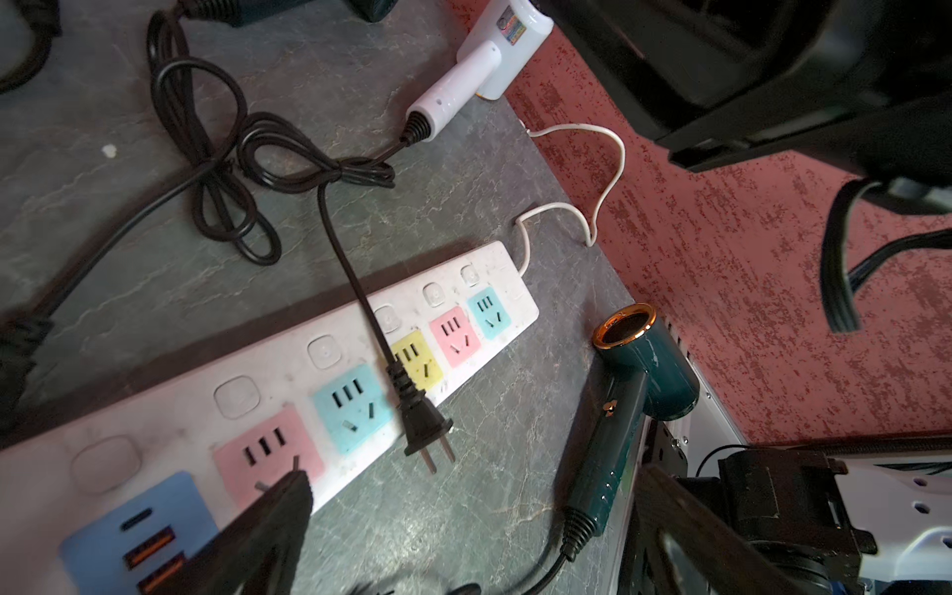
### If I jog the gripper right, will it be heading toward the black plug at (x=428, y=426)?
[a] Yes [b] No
[b] No

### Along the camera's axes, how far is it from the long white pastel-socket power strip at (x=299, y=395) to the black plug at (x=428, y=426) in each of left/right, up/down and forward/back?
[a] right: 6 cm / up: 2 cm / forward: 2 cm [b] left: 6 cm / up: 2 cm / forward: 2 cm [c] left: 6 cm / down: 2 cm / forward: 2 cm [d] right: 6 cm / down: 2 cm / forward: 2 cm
[d] right: 6 cm / down: 2 cm / forward: 2 cm

